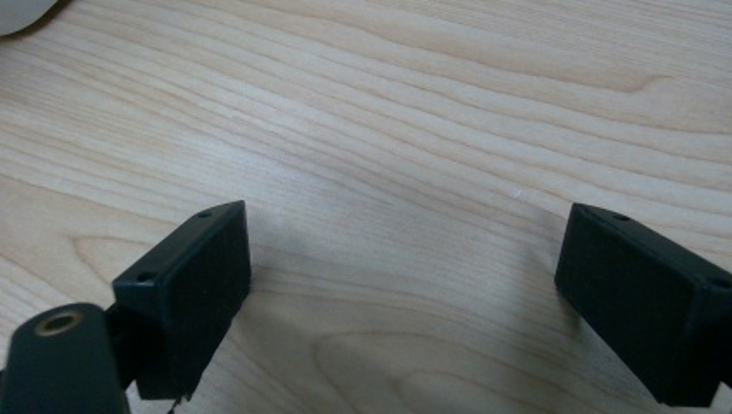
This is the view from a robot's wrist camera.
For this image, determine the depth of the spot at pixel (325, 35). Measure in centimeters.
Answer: 14.7 centimeters
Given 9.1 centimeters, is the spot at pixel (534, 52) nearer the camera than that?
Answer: no
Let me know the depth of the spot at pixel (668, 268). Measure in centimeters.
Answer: 6.3 centimeters
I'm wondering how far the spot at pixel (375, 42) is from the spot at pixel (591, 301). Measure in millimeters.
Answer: 116 millimeters
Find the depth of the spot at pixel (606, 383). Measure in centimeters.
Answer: 9.3 centimeters
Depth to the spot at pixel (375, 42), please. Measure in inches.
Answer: 5.7 inches
